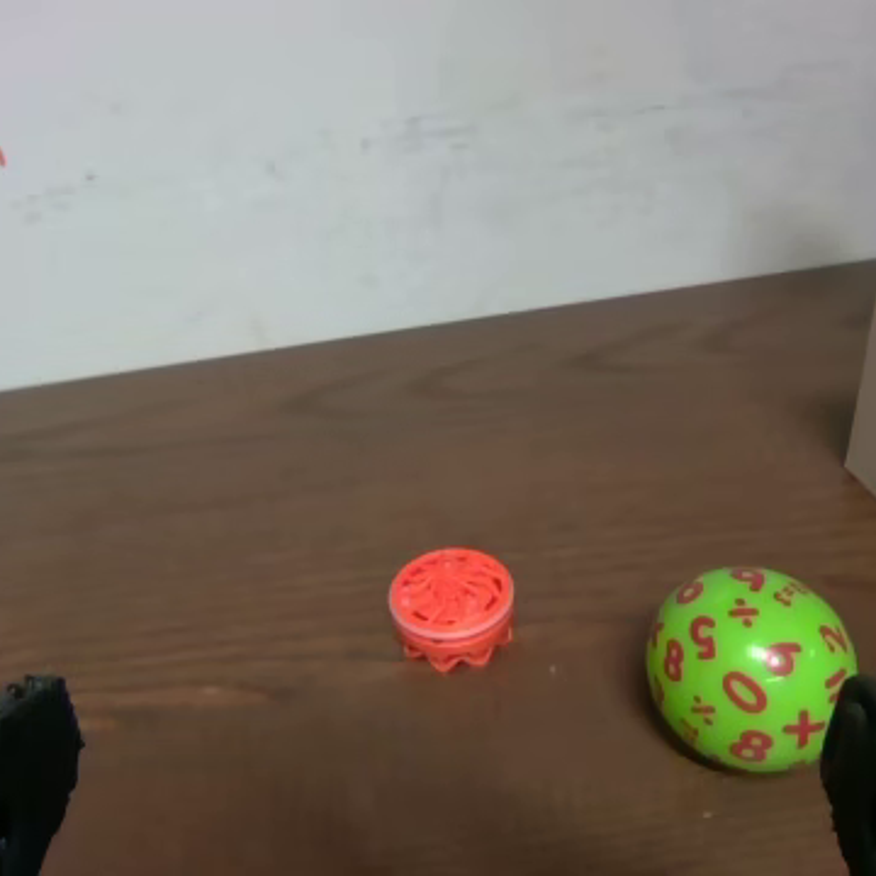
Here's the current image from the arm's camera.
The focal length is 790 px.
The orange disc at (x=448, y=594) — how wide is it in reality? Answer in a sentence. -> The orange disc at (x=448, y=594) measures 0.049 m across.
Between the orange disc at (x=448, y=594) and the ball at (x=753, y=658), which is nearer the lens? Answer in a sentence. -> Weighing the ball at (x=753, y=658) against the orange disc at (x=448, y=594) for camera distance, the nearer is the ball.
